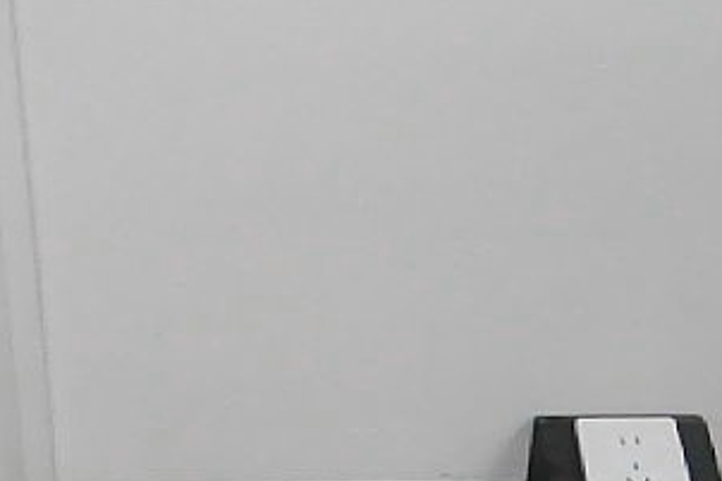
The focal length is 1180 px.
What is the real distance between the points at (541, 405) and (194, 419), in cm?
30.2
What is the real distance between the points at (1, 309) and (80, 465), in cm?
15.9
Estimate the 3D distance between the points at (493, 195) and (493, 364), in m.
0.148
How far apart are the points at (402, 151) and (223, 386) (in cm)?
24.9
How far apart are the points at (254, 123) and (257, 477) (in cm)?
31.5
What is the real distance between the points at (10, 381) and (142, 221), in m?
0.183
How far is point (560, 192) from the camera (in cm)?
94.4
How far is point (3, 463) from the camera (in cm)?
103.9
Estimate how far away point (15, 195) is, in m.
0.925
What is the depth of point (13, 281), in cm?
95.7
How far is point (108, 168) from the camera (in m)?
0.935
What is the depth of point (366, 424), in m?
1.032
